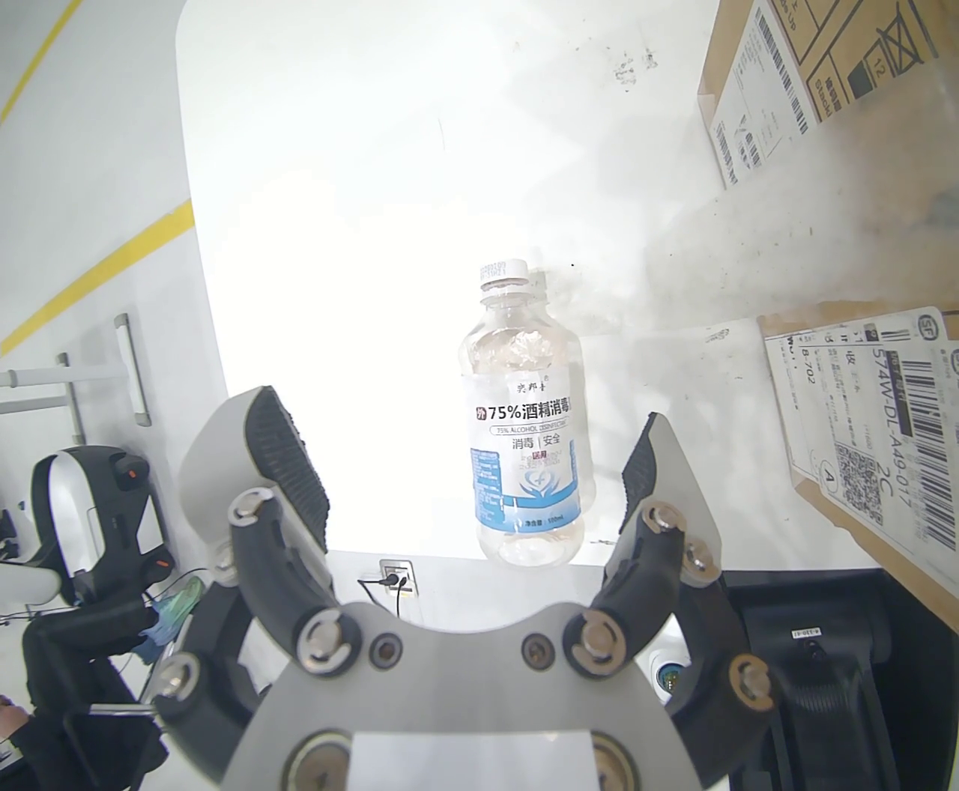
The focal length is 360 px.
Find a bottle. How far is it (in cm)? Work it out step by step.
Location: (521, 363)
Opposite edges: (511, 259), (541, 566)
Size in pixels = sqrt((541 - 511)**2 + (566 - 259)**2) = 308 px
Physical size ~ 17.4 cm
Depth = focal length * physical size / size in pixels = 360 * 17.4 / 308 = 20.3 cm
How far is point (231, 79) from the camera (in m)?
0.31
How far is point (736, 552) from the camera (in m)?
0.21
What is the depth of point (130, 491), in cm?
135.7
